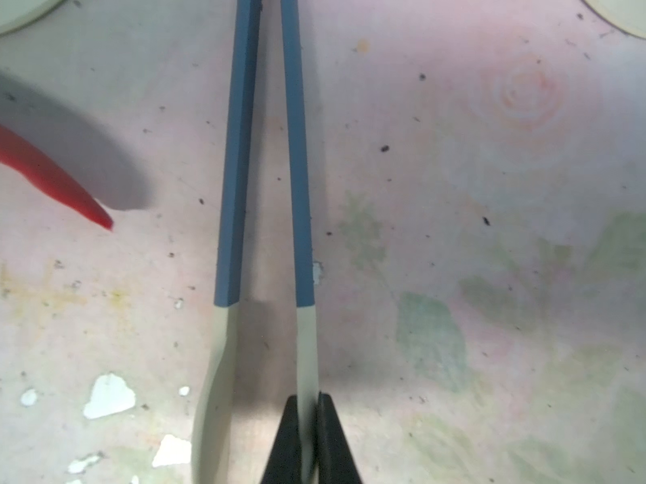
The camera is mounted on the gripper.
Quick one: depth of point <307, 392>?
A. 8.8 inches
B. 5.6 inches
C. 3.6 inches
C
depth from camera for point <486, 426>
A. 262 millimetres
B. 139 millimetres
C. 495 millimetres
B
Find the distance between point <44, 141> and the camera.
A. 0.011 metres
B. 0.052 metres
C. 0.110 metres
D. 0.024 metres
C
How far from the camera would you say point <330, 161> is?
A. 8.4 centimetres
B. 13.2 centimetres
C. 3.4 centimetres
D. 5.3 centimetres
B
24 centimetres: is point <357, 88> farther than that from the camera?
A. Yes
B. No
B
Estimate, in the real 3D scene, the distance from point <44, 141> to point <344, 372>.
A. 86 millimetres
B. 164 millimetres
B
